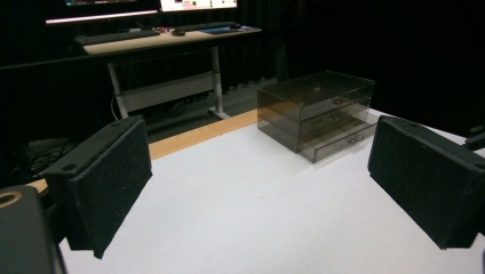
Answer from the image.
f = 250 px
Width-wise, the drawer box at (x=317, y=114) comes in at 250 mm.
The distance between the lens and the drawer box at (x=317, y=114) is 481 mm.
